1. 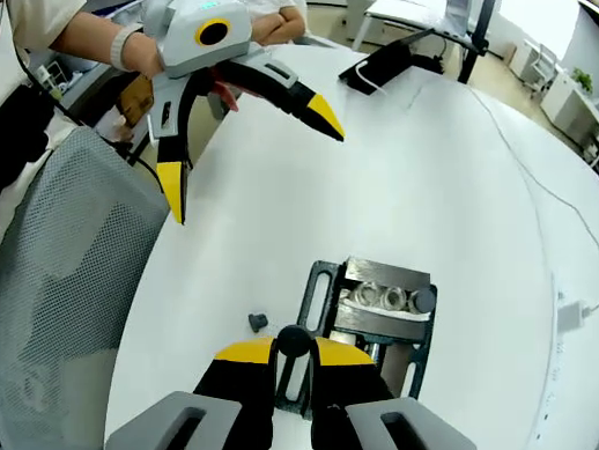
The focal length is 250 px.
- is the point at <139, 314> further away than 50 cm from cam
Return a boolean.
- false
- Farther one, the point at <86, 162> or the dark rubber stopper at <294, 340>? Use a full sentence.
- Comparing the dark rubber stopper at <294, 340> and the point at <86, 162>, the more distant object is the point at <86, 162>.
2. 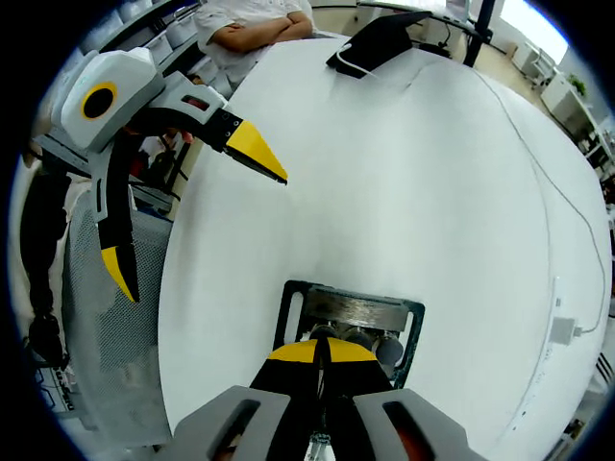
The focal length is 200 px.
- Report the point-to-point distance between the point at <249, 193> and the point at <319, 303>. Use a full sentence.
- Measured in 3D, the distance from the point at <249, 193> to the point at <319, 303> is 14.9 cm.
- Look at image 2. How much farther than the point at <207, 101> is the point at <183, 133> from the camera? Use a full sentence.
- Depth-wise, the point at <183, 133> exceeds the point at <207, 101> by 4.7 cm.
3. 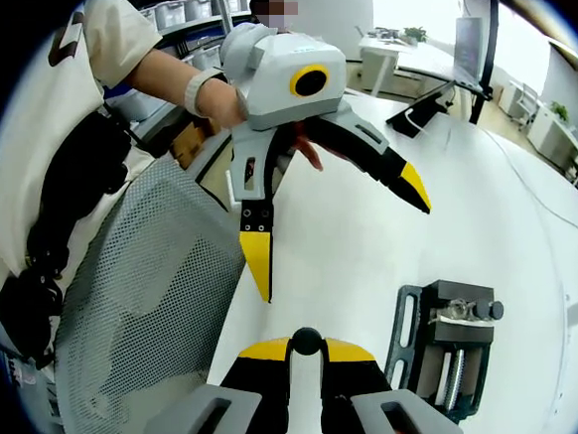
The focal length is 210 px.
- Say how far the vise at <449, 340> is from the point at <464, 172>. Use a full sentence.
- The distance from the vise at <449, 340> to the point at <464, 172> is 31.6 cm.
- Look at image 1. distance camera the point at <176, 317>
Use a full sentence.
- Measured from the camera, the point at <176, 317> is 21.8 cm away.
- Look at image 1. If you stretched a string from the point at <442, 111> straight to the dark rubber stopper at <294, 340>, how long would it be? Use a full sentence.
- Going straight from the point at <442, 111> to the dark rubber stopper at <294, 340> covers 45.5 cm.
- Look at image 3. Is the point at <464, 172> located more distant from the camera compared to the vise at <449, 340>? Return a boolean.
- true
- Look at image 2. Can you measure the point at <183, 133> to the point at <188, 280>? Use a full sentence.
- A string stretched from the point at <183, 133> to the point at <188, 280> would measure 16.9 cm.
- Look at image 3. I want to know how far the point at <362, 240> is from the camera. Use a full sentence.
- The distance between the camera and the point at <362, 240> comes out to 24.5 cm.
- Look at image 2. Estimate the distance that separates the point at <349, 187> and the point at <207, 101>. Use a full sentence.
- The distance from the point at <349, 187> to the point at <207, 101> is 15.7 cm.
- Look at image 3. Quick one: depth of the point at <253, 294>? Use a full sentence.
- The point at <253, 294> lies at roughly 22.9 cm from the camera.
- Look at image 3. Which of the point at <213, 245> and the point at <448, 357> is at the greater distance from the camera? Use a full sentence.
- As for the point at <213, 245> and the point at <448, 357>, the farther away is the point at <213, 245>.
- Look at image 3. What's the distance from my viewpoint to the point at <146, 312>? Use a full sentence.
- Seen from the camera, the point at <146, 312> lies at a depth of 17.0 cm.
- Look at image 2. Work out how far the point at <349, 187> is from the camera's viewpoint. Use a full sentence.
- The distance from the camera to the point at <349, 187> is 20.5 cm.
